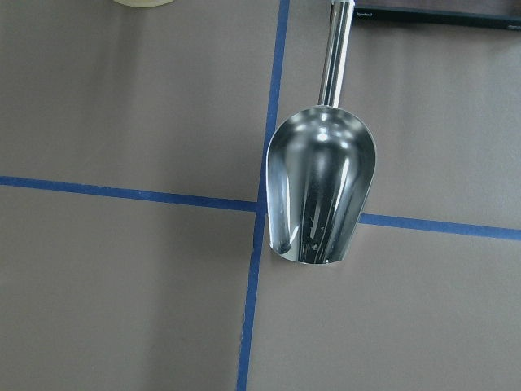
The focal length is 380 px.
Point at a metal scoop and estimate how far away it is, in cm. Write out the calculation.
Position in the image: (321, 159)
Edges: (275, 131), (369, 131)
Size in pixels = 369 - 275 = 94 px
Actual size: about 8.2 cm
Distance = focal length * actual size / size in pixels = 380 * 8.2 / 94 = 33.1 cm
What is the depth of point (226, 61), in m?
0.393
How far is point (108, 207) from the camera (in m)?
0.391
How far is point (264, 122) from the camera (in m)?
0.384
